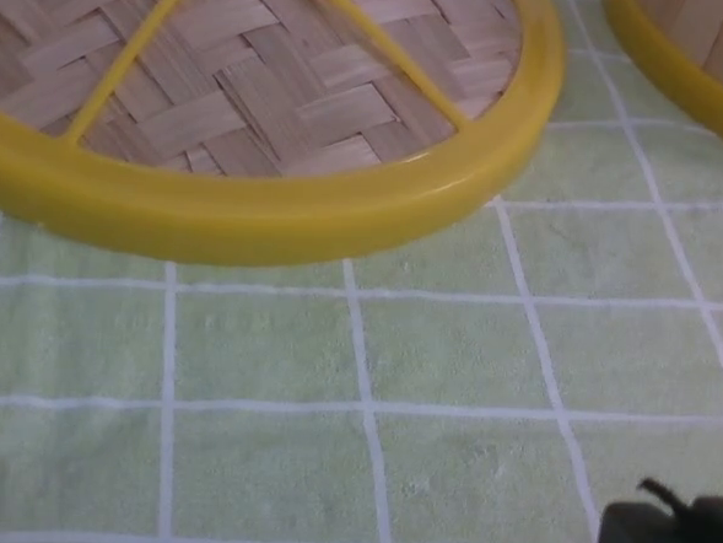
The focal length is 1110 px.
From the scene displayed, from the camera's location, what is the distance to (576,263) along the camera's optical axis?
12.56 inches

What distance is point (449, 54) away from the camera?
13.48 inches

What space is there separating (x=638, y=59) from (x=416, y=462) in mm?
195

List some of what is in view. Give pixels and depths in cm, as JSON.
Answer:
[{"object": "lid", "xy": [215, 57], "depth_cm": 30.9}]

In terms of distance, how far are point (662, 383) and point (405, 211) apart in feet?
0.26

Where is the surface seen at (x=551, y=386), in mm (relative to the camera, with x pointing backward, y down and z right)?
(-284, 29, 47)

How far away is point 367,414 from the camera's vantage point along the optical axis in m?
0.27

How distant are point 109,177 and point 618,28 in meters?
0.21

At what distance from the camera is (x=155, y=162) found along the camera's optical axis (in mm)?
288

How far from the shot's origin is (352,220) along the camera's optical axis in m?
0.29

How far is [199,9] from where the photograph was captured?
31.8 centimetres

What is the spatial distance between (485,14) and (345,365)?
0.14 m

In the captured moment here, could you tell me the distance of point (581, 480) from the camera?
265 millimetres

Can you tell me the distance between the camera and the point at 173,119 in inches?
11.64

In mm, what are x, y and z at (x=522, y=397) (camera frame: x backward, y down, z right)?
(-280, 31, 39)

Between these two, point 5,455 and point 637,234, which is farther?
point 637,234

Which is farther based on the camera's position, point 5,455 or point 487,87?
point 487,87

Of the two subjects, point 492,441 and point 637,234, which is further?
point 637,234
